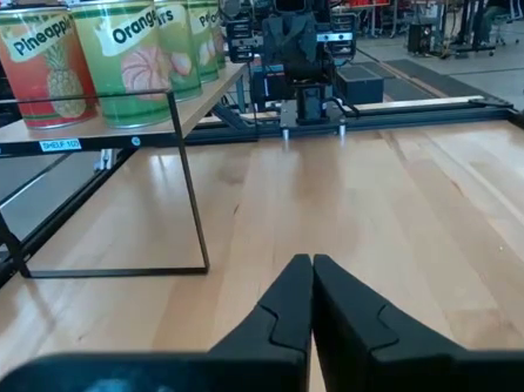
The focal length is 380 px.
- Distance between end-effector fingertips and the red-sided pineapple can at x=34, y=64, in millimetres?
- 349 mm
